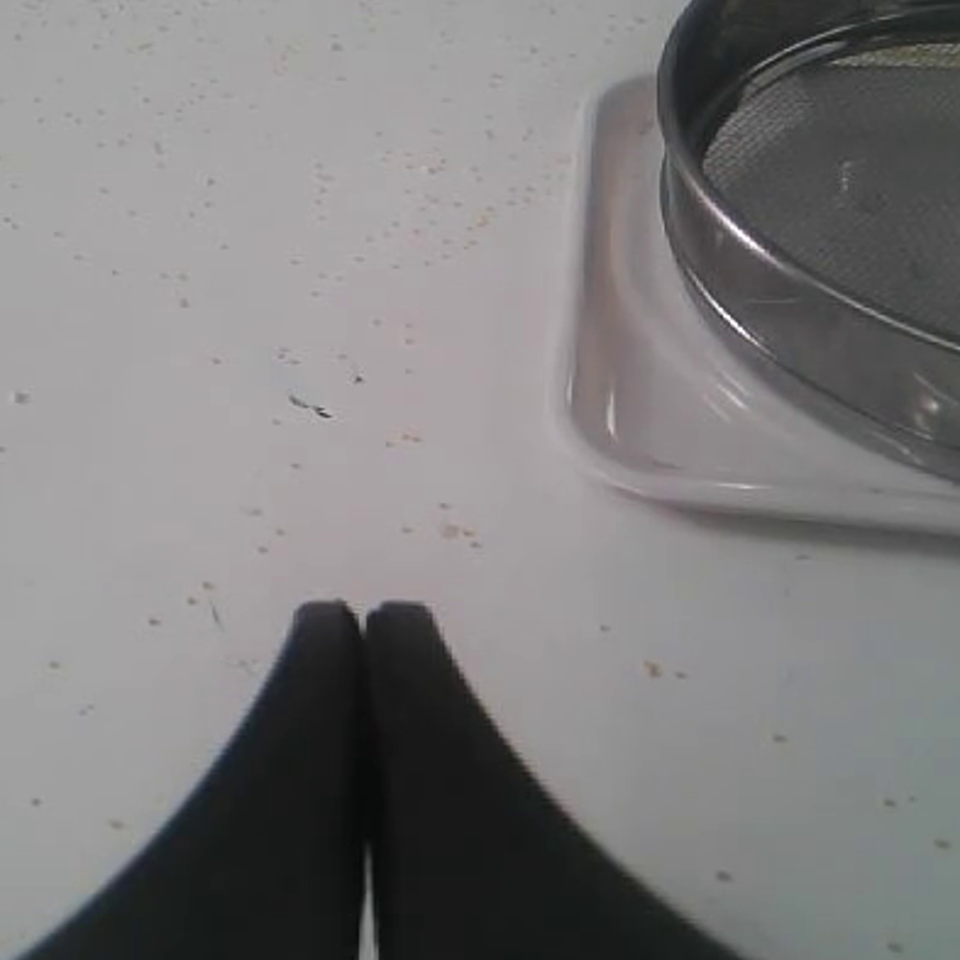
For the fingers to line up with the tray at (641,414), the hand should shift 76 millimeters right.
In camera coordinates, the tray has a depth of 317 millimeters.
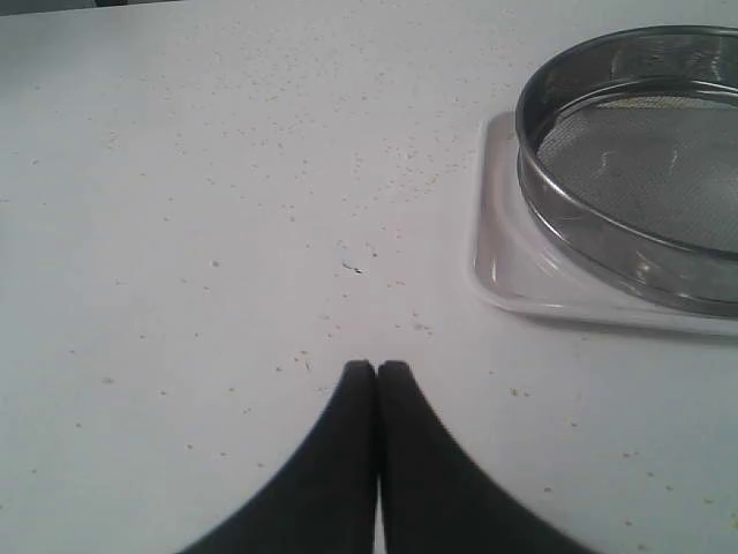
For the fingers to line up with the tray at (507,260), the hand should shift 78 millimeters right.
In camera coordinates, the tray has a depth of 323 millimeters.
